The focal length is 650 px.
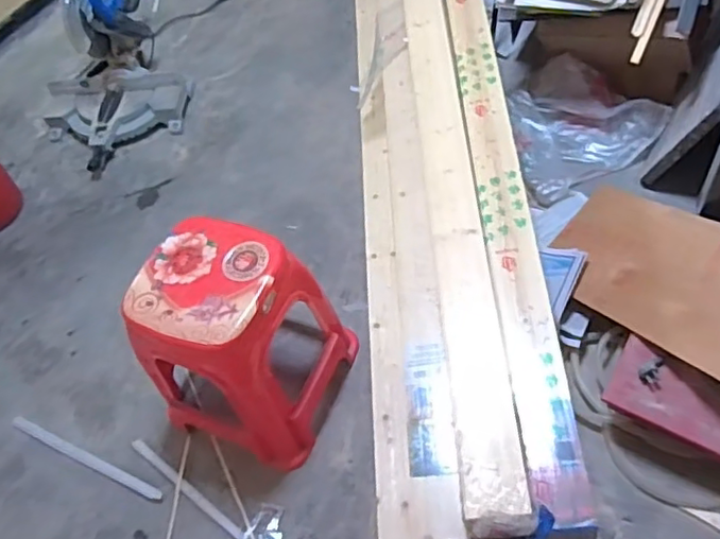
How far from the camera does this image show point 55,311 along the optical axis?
1926 millimetres

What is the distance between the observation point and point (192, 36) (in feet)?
8.59

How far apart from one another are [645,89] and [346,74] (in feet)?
3.19

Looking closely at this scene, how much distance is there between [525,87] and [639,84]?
1.146 ft

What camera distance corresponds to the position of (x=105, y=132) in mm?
2291

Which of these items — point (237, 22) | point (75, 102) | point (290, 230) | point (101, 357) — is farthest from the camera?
point (237, 22)

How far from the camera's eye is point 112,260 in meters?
1.99

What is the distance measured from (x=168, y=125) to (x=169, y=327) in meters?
1.24

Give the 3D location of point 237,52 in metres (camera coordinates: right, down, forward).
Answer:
(-0.474, -0.840, 2.504)

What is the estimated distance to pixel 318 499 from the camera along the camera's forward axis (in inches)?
59.18

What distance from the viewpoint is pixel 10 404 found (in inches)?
69.56

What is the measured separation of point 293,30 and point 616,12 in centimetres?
128.7

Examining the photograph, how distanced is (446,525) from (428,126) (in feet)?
2.71

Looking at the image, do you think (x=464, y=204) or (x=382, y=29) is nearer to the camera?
(x=464, y=204)

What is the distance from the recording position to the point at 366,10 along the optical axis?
8.005 ft

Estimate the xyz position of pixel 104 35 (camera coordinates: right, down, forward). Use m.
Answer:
(-0.900, -0.825, 2.283)

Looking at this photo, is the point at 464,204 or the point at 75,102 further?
the point at 75,102

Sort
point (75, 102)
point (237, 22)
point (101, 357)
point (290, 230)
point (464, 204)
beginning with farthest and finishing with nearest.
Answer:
point (237, 22), point (75, 102), point (290, 230), point (101, 357), point (464, 204)

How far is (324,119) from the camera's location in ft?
7.22

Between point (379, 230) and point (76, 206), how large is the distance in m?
1.04

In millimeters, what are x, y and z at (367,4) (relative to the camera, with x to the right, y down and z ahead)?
(30, -1000, 2446)

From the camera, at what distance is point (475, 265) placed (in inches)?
47.31

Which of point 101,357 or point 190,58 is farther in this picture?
point 190,58
